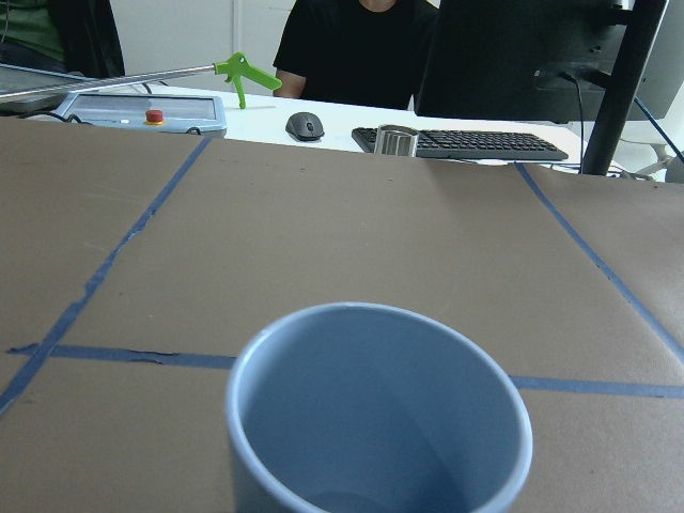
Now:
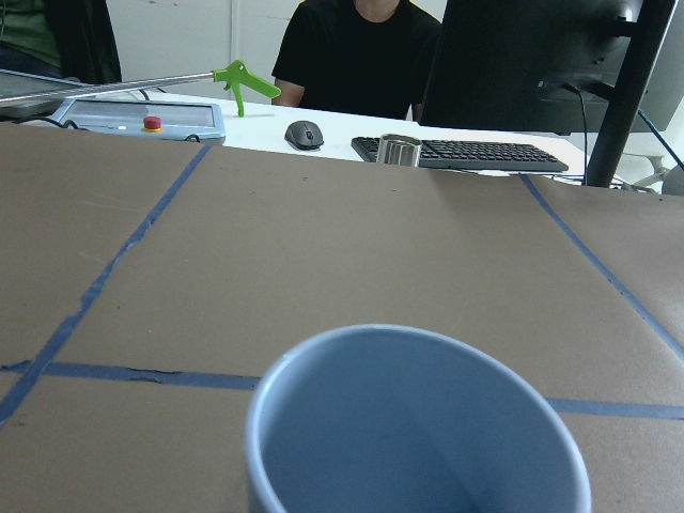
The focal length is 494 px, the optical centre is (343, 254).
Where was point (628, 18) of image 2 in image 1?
[625, 6]
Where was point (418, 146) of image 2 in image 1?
[415, 137]
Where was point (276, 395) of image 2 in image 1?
[256, 365]
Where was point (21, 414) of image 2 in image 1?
[30, 392]
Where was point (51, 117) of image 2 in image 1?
[55, 111]
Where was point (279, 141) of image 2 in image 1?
[280, 133]
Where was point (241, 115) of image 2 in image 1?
[242, 108]
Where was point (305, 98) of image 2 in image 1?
[306, 90]
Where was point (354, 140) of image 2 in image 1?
[354, 131]
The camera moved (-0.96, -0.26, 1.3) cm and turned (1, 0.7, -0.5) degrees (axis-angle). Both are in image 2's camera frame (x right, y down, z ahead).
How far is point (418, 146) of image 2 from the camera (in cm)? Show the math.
Same point in image 1: (415, 137)
Lens distortion: small
Without the rotation = (415, 137) rotated by (-1, -0.7, 0.5) degrees = (410, 147)
Shift in x = 410 - 418 = -8 px, too small to triangulate
Estimated depth ≈ 65.6 cm
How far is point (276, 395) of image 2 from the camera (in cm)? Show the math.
Same point in image 1: (256, 365)
Lens distortion: small
Without the rotation = (256, 365) rotated by (-1, -0.7, 0.5) degrees = (248, 374)
Shift in x = 248 - 276 = -28 px
Pixels from centre = 248 - 343 = -95 px
Depth = (focal length · move right - pixels from centre · move ahead) / shift = (494 · (-0.96) - (-95) · 1.3) / (-28) = (-474.24 - (-123.5)) / (-28) = -350.74 / (-28) = 12.5 cm
